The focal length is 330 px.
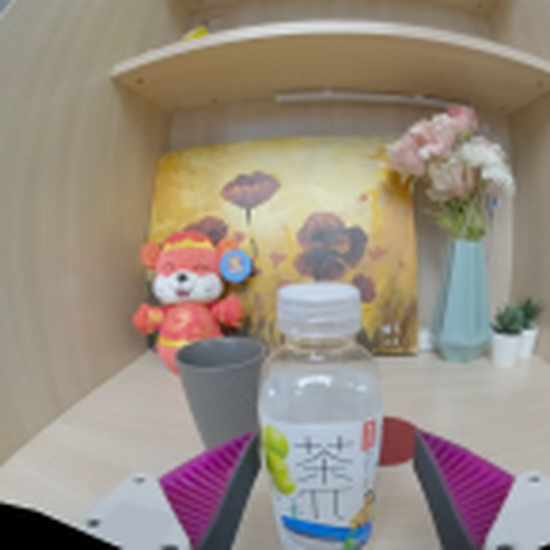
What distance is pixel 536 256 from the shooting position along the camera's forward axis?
47.2cm

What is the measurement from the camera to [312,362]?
0.144 meters

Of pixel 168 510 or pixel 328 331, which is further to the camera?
pixel 328 331

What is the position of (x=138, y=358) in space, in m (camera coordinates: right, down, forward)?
(-0.265, 0.150, 0.580)

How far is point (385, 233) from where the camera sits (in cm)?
54.1

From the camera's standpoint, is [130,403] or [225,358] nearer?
[225,358]

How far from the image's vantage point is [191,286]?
486 mm

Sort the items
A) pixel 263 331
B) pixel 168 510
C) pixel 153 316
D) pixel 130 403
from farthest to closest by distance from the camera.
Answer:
1. pixel 263 331
2. pixel 153 316
3. pixel 130 403
4. pixel 168 510

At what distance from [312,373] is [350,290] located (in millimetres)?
44

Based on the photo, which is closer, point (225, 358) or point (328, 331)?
point (328, 331)

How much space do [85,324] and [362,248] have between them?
1.522ft

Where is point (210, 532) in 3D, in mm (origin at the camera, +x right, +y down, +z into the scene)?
(-23, 75, 75)

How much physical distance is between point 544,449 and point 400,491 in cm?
16.8

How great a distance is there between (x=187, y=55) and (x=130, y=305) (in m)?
0.437

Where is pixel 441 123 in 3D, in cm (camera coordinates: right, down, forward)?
(22.8, -22.7, 39.9)

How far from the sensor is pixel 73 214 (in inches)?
16.18

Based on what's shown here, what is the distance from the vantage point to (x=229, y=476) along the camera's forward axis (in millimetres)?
112

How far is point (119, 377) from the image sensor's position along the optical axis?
491 mm

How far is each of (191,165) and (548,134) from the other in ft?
2.223

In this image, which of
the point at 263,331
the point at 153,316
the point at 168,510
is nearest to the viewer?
the point at 168,510

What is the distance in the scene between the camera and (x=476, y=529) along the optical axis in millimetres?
60

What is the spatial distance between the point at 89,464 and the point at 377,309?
18.99 inches

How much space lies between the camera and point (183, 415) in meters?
0.375
